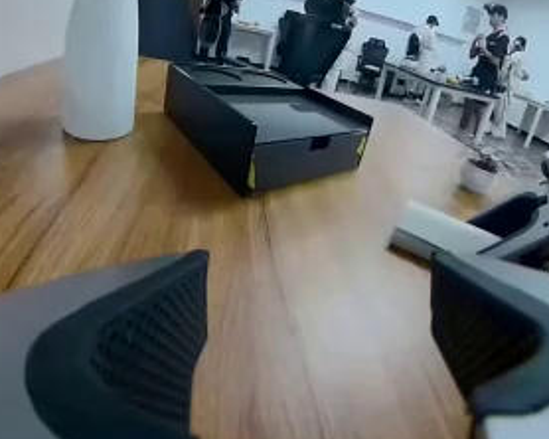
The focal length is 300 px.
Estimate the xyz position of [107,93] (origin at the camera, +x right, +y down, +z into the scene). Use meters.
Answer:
(-0.198, -0.131, 0.309)

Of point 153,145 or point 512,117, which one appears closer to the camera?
point 153,145

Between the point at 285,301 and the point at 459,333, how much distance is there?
6.12 inches

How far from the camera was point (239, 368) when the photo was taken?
0.578 ft

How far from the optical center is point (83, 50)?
270 millimetres

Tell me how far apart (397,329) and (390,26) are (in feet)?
17.976

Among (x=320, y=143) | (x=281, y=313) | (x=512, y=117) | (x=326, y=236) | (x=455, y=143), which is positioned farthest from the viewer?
(x=512, y=117)

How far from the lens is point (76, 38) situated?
26.2 cm

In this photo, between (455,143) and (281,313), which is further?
(455,143)

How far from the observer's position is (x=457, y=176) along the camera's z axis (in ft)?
1.525

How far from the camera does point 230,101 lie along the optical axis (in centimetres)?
36.0

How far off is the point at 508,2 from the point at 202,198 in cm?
681.1

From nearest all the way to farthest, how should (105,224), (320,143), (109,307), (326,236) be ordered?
(109,307) < (105,224) < (326,236) < (320,143)

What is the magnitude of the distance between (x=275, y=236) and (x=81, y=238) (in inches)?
6.10

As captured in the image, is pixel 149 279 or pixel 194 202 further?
pixel 194 202

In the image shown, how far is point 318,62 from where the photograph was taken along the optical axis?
4.692 ft

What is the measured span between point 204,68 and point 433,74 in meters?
2.932

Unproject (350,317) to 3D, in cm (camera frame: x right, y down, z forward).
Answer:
(5.2, 7.1, 21.7)

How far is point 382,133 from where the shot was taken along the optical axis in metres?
0.589

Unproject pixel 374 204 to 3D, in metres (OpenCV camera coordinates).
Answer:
(0.117, -0.014, 0.347)

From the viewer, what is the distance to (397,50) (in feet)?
14.387

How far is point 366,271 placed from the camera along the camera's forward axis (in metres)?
0.255

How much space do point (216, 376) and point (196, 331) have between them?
9.0 centimetres
